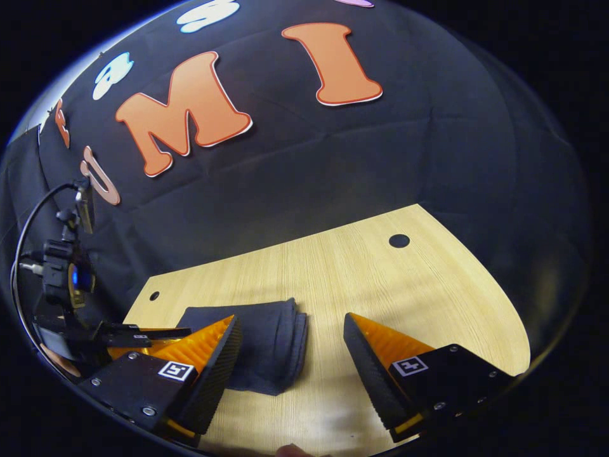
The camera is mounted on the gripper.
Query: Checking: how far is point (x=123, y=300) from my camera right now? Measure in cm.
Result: 79.1
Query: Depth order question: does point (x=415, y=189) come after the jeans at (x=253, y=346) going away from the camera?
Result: Yes
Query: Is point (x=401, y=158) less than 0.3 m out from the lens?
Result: No
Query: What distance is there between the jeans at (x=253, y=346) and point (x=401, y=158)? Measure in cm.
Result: 62.0
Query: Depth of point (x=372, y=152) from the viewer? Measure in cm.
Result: 47.7
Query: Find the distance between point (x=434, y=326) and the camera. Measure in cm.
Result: 27.3
